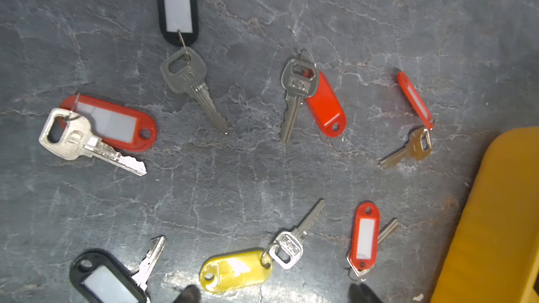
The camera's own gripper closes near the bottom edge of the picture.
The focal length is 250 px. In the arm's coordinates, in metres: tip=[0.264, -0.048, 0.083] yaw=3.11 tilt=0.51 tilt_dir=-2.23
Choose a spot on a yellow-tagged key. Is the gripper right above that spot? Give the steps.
Yellow-tagged key: at (233, 271)
Going straight down, the gripper lands at: (238, 224)
Error right in the picture ≈ -0.004 m
Error up in the picture ≈ -0.029 m
Picture right, in the arm's axes = (cos(yaw), sin(yaw)) = (cos(3.11), sin(3.11)) = (-1.000, 0.032)
Picture up, in the arm's axes = (-sin(yaw), cos(yaw)) = (-0.032, -1.000)
Move = error right * picture right + error up * picture up = -0.004 * (-1.000, 0.032) + (-0.029) * (-0.032, -1.000) = (0.005, 0.029) m
Goal = tip + move = (0.264, -0.048) + (0.005, 0.029) = (0.269, -0.019) m
Length of the move = sqrt(0.005^2 + 0.029^2) = 0.029 m
Lined up (within 0.02 m)? 0.029 >= 0.02, so no
